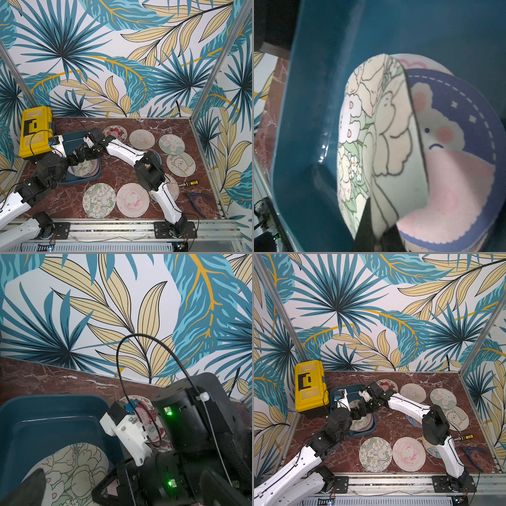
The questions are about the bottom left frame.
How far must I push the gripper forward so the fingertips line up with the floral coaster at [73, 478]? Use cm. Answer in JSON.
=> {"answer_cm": 14.5}
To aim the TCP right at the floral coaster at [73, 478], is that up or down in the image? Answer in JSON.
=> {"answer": "down"}
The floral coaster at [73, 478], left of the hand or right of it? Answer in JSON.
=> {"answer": "left"}
